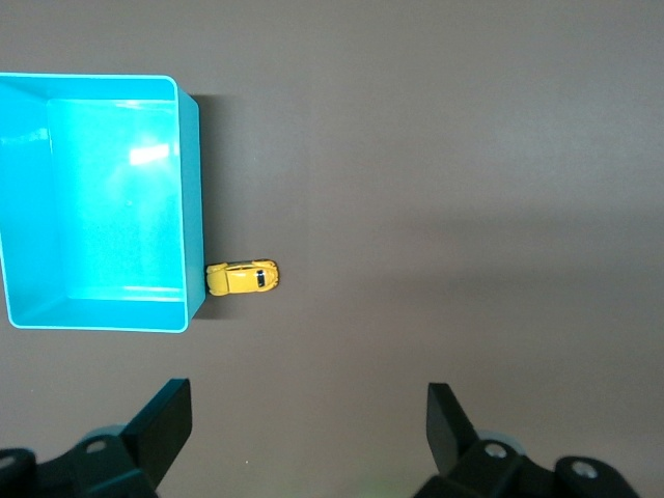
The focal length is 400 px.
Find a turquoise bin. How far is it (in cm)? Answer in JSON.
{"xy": [102, 223], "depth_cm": 60.7}
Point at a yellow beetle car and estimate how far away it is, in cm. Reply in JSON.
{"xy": [239, 277], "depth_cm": 58.8}
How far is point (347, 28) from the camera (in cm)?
55.1
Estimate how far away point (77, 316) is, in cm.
56.4
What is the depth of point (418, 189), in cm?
59.0
